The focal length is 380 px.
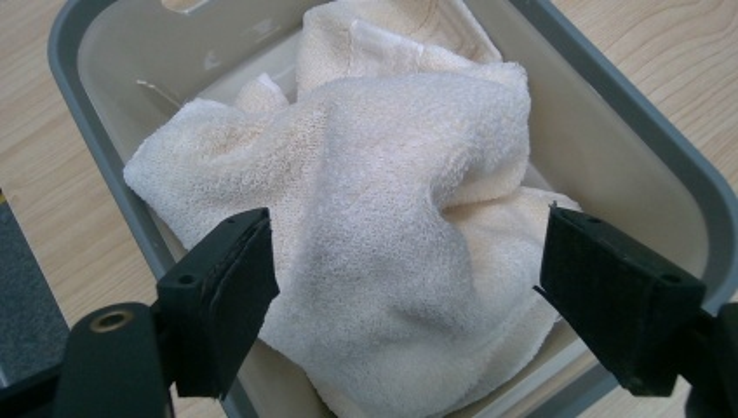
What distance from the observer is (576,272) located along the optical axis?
84mm

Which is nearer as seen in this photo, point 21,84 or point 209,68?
point 209,68

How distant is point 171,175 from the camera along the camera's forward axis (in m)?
0.139

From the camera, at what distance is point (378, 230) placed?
0.359 ft

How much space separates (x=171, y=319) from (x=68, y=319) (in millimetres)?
234

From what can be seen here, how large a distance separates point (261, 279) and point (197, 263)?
0.77 inches

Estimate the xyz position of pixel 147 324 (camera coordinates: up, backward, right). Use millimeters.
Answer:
(-19, -61, -36)

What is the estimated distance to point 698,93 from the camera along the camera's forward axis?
0.773 ft

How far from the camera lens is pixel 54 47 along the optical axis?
17.1cm

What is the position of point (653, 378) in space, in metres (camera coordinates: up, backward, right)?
(-0.031, -0.069, 0.052)

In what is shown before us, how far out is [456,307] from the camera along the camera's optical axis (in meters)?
0.116

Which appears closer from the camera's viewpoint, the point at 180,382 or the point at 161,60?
the point at 180,382

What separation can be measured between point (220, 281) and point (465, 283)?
0.073 m

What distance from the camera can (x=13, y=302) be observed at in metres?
0.878

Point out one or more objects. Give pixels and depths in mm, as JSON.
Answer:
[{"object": "cream terry towel", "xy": [392, 227], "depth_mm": 108}, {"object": "bin", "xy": [643, 148], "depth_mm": 153}]

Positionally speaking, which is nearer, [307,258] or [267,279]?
[267,279]

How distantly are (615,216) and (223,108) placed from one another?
18.9 cm

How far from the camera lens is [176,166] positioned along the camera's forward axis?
0.138 m
